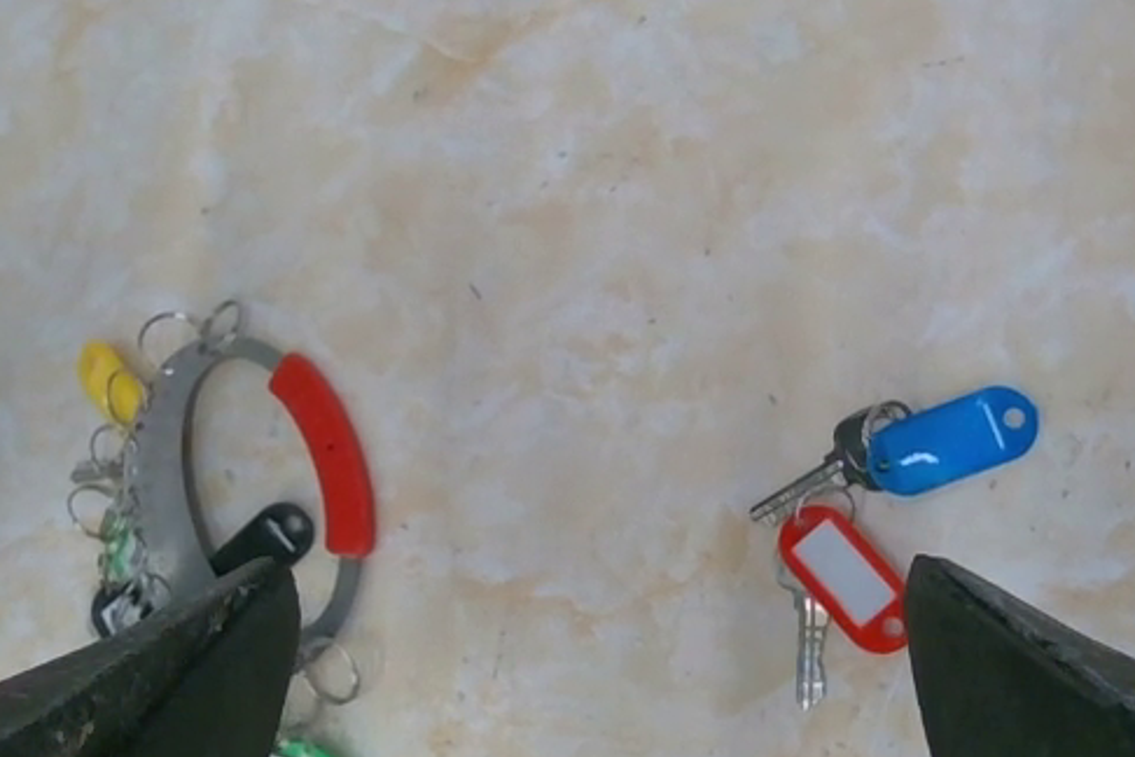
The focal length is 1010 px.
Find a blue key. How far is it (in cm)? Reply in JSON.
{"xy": [961, 438], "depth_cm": 28.8}
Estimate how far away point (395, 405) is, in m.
0.357
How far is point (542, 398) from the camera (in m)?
0.339
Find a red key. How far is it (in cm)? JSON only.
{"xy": [837, 566], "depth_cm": 29.7}
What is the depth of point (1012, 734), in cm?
11.0
